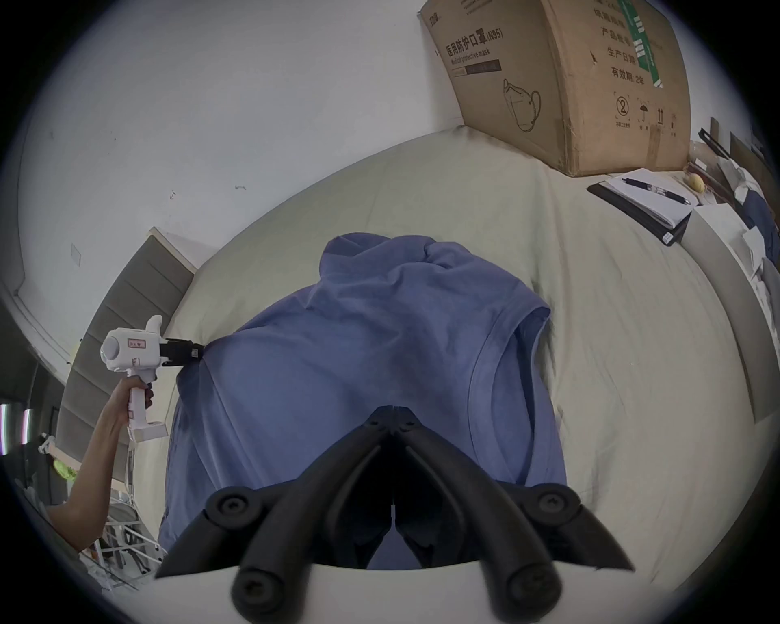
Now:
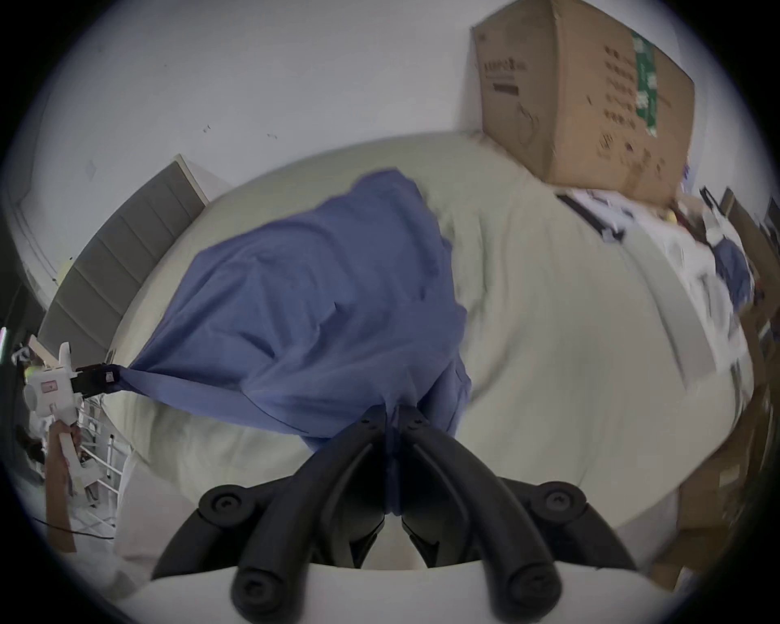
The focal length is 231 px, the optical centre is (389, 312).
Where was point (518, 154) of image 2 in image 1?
[522, 143]
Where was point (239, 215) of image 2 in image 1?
[220, 290]
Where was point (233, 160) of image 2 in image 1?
[209, 222]
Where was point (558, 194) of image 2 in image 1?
[591, 187]
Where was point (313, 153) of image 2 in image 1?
[289, 195]
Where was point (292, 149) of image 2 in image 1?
[265, 197]
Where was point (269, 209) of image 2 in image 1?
[247, 282]
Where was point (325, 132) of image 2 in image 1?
[294, 170]
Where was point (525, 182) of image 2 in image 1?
[547, 180]
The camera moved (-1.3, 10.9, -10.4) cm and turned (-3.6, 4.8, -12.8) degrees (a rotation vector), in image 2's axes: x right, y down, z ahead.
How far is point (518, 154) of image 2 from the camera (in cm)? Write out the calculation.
In image 1: (522, 143)
Lens distortion: too large to triangulate
Estimated depth ≈ 48.4 cm
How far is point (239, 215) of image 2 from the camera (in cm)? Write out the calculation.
In image 1: (220, 290)
Lens distortion: too large to triangulate
Estimated depth ≈ 60.0 cm
